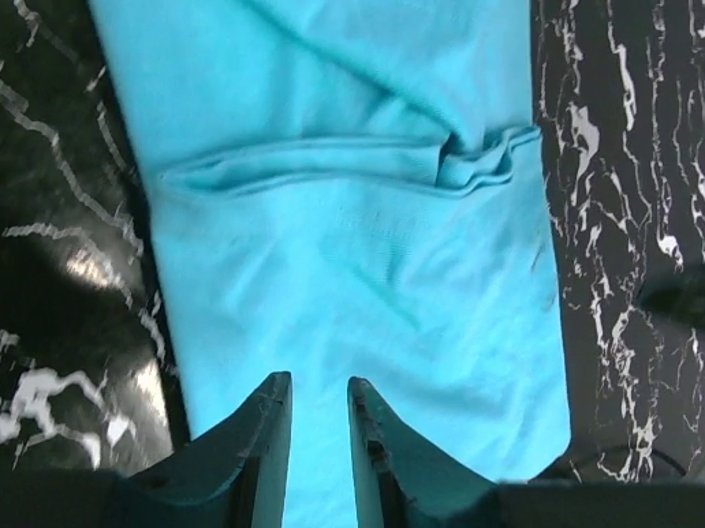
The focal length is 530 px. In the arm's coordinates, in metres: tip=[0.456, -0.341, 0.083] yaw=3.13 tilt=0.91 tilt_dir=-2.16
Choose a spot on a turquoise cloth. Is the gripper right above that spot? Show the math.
Turquoise cloth: at (338, 138)
Spot straight below the gripper: (232, 354)
Gap right in the image ≈ 0.039 m
Gap up in the image ≈ 0.079 m
Image right, in the arm's axes = (cos(yaw), sin(yaw)) = (cos(3.13), sin(3.13)) = (-1.000, 0.012)
Image up, in the arm's axes = (-sin(yaw), cos(yaw)) = (-0.012, -1.000)
Move = gap right × image right + gap up × image up = 0.039 × (-1.000, 0.012) + 0.079 × (-0.012, -1.000) = (-0.040, -0.079) m
New position = tip + move = (0.456, -0.341) + (-0.040, -0.079) = (0.416, -0.420) m
Distance to move = √((-0.040)² + (-0.079)²) = 0.089 m
Lined up (within 0.02 m)? 0.089 ≥ 0.02, so no
